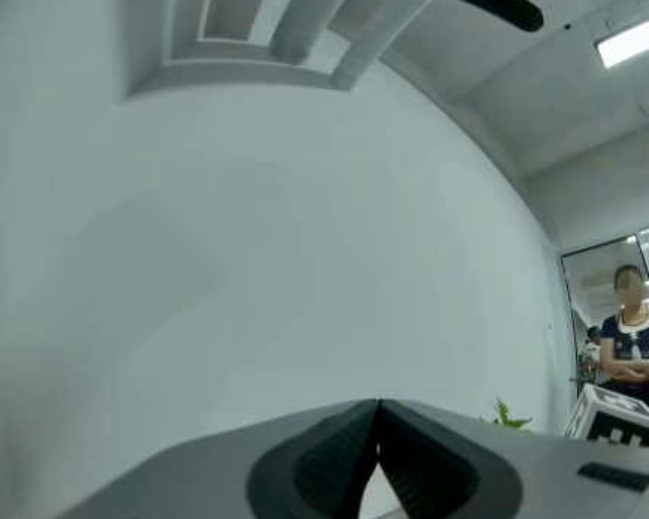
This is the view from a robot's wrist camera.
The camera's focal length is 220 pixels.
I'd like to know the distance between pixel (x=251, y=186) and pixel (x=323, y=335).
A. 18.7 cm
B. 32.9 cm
B.
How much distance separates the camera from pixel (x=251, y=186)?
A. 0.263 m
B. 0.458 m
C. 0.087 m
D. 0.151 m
B.
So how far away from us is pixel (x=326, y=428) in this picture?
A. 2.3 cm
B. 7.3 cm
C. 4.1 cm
B.
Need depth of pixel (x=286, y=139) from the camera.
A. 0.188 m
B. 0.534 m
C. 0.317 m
B.
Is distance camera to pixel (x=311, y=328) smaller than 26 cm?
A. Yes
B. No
B.
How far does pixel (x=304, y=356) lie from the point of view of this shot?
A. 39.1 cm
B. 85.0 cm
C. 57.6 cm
A.
